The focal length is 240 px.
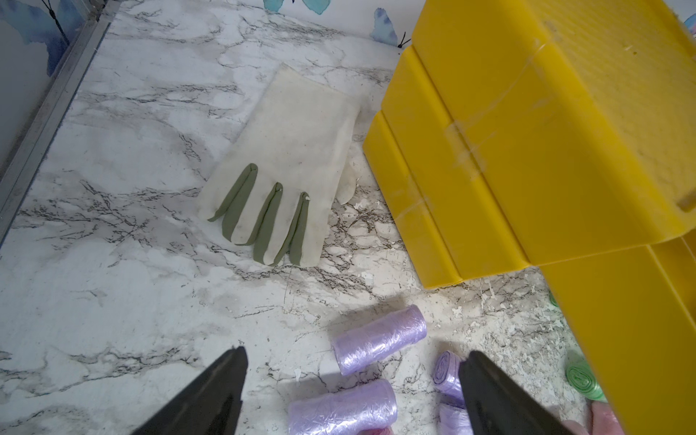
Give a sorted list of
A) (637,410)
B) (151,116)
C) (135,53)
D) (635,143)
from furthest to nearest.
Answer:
(135,53)
(151,116)
(637,410)
(635,143)

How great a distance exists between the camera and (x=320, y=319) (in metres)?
0.270

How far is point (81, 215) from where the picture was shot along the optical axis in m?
0.247

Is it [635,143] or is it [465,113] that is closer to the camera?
[635,143]

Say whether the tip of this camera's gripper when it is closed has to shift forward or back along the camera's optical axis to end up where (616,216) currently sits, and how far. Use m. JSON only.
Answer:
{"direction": "forward", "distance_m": 0.027}

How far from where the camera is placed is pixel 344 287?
11.33 inches

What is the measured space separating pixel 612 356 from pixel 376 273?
201 mm

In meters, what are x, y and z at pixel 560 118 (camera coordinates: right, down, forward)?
(0.113, -0.052, 0.132)

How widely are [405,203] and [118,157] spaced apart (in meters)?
0.327

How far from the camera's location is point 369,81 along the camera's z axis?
0.402m

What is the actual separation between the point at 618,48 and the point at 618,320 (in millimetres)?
155

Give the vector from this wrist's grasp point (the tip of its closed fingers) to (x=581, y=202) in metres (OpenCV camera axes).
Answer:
(0.126, -0.061, 0.038)

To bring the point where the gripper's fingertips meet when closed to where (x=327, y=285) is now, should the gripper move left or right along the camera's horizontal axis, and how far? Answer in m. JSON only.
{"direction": "left", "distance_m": 0.028}

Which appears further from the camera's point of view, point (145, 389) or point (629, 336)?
point (145, 389)

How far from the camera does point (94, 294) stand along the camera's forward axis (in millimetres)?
230

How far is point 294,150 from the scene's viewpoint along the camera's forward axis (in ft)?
1.052

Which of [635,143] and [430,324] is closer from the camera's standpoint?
[635,143]

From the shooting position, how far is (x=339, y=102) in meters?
0.363

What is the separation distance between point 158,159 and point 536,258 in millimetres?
379

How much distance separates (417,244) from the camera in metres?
0.286

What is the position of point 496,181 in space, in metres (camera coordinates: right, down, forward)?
(0.105, -0.027, 0.176)

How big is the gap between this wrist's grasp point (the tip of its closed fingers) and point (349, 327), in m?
0.190

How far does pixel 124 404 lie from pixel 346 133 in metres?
0.344

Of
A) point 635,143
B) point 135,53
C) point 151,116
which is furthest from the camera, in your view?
point 135,53

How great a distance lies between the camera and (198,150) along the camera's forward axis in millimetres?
295

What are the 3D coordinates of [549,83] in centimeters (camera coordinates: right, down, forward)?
(10.7, -7.0, 13.2)

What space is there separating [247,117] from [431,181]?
254 millimetres
